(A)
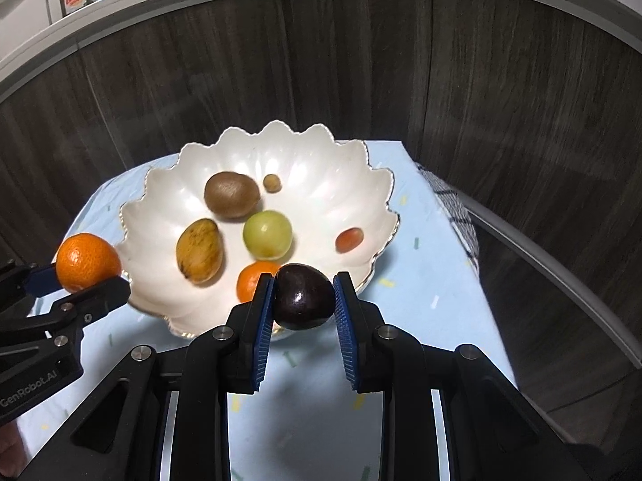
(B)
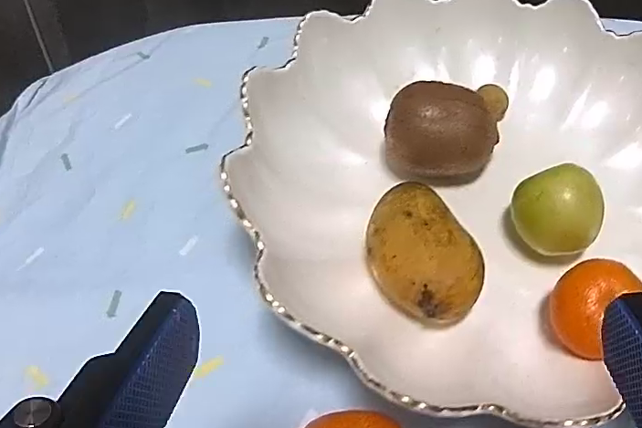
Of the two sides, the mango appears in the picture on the right.
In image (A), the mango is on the left.
